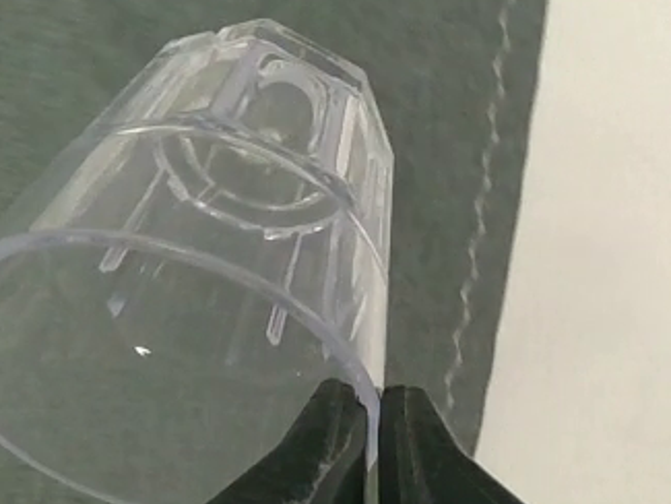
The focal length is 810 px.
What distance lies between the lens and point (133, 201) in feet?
0.563

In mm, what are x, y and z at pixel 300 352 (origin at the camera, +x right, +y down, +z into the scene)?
(-8, 25, 200)

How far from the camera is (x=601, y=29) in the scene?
41.6 cm

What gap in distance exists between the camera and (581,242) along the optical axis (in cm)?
42.3

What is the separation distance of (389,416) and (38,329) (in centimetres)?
8.9

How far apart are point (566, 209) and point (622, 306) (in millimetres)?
65

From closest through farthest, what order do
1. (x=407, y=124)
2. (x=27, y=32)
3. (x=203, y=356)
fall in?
(x=203, y=356)
(x=27, y=32)
(x=407, y=124)

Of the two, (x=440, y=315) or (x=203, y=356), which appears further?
(x=440, y=315)

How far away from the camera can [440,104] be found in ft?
1.298

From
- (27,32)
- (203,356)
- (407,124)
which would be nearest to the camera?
(203,356)

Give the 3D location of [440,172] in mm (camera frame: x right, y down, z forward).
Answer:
(52, -38, 399)

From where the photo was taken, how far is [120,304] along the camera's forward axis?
0.611 ft

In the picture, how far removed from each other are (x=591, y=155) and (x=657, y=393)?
0.141 m

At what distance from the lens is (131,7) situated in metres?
0.356

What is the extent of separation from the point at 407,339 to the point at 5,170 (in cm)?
19.6

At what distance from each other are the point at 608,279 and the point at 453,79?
5.39 inches

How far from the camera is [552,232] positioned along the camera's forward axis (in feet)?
1.372

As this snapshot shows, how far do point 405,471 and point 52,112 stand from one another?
11.68 inches

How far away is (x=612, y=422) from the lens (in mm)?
440

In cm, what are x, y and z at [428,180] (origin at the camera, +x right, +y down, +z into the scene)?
(4.6, -3.4, 39.7)

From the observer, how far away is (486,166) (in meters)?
0.404

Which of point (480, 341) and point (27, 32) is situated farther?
point (480, 341)
